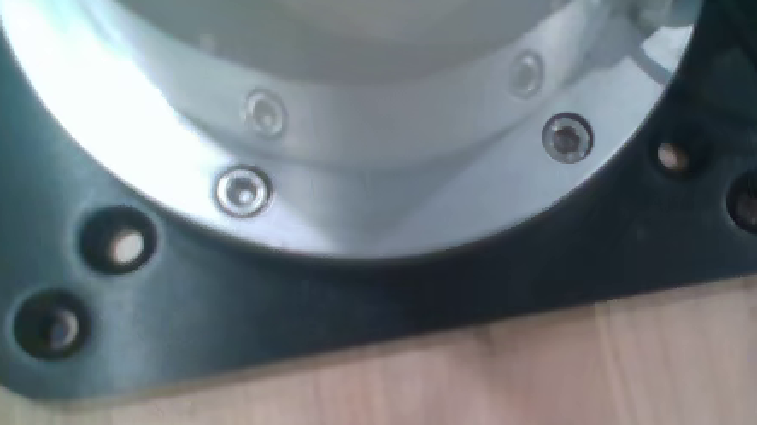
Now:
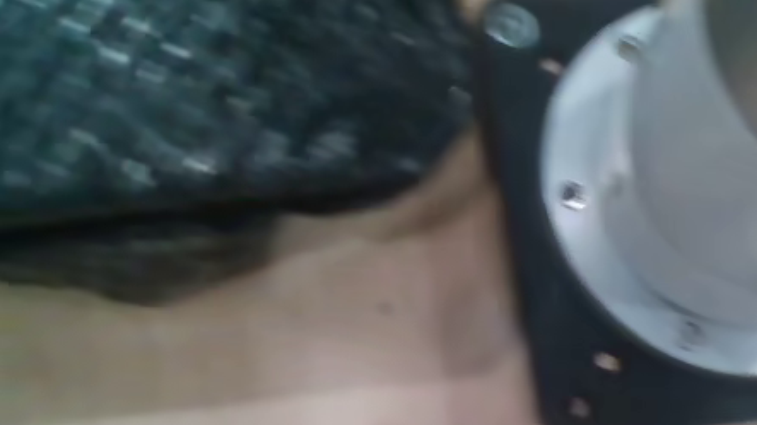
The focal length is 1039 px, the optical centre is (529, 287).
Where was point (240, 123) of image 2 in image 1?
out of view
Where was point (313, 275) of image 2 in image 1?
out of view
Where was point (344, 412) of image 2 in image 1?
out of view
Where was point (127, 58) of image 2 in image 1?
out of view
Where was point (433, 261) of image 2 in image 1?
out of view
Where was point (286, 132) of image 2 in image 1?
out of view
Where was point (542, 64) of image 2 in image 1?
out of view
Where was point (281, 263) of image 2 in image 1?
out of view
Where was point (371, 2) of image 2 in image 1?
out of view
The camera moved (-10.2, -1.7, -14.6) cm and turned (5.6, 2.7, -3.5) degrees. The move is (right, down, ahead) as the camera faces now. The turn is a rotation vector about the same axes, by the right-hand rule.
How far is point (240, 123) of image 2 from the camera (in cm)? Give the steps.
Same point in image 1: out of view, so can't triangulate
Estimated depth: about 21.8 cm
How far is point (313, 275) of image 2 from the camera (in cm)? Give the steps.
Same point in image 1: out of view, so can't triangulate
Estimated depth: about 31.5 cm
